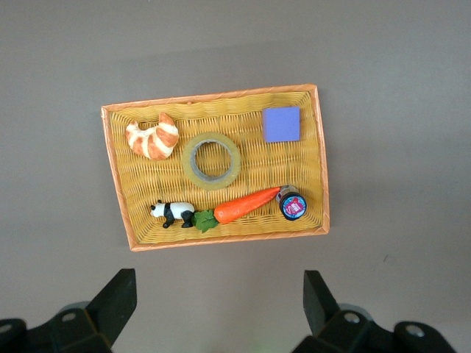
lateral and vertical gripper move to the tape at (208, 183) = Left by 4.6 centimetres / up by 2.1 centimetres
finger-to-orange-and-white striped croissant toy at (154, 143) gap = 41.8 centimetres
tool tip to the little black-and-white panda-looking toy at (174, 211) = 42.9 centimetres
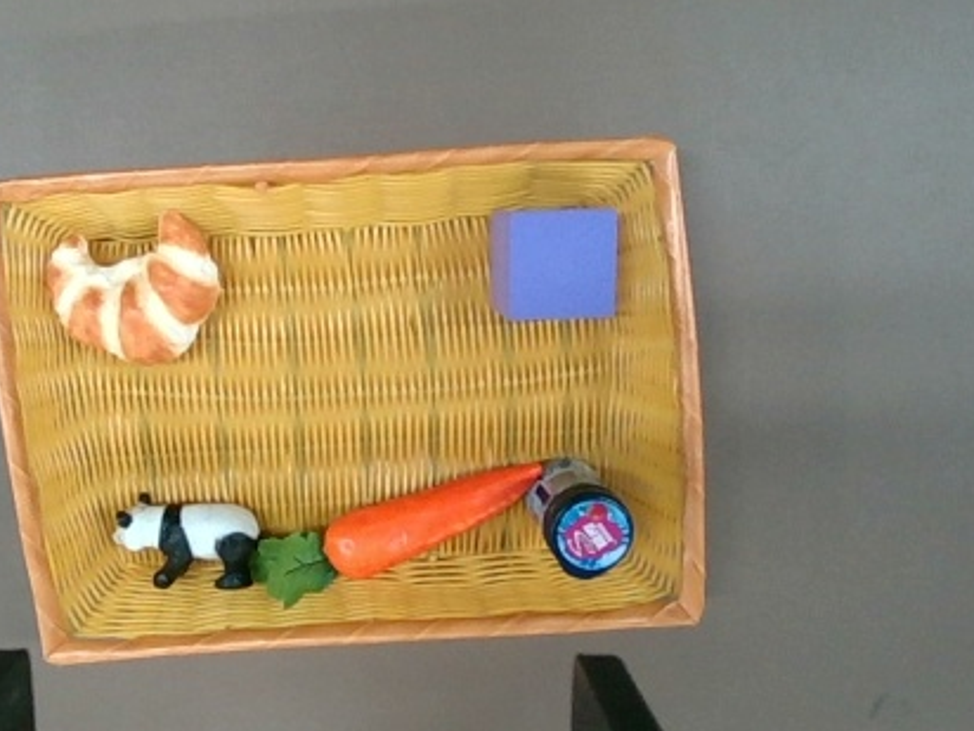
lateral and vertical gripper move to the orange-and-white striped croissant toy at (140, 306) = Left by 11.7 centimetres / up by 6.2 centimetres
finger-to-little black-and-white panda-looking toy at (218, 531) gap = 40.7 centimetres
